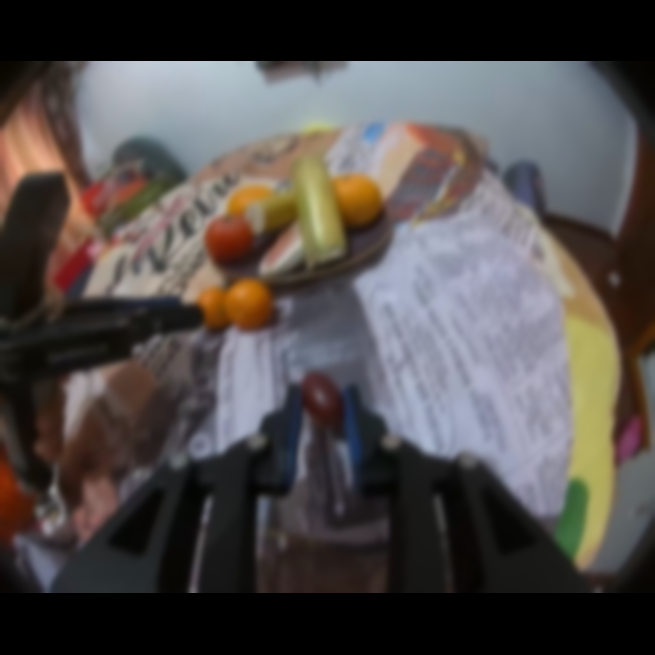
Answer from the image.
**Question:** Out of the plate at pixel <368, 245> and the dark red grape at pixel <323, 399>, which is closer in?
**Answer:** the dark red grape

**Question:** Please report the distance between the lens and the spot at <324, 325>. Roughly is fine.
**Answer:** approximately 0.18 meters

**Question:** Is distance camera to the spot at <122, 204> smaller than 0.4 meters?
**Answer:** nope

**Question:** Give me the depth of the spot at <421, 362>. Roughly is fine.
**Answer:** approximately 0.15 meters

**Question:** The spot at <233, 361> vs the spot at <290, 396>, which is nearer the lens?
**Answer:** the spot at <290, 396>

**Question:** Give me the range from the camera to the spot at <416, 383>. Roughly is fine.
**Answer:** approximately 0.14 meters

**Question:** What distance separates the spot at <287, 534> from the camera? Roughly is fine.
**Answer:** approximately 0.10 meters

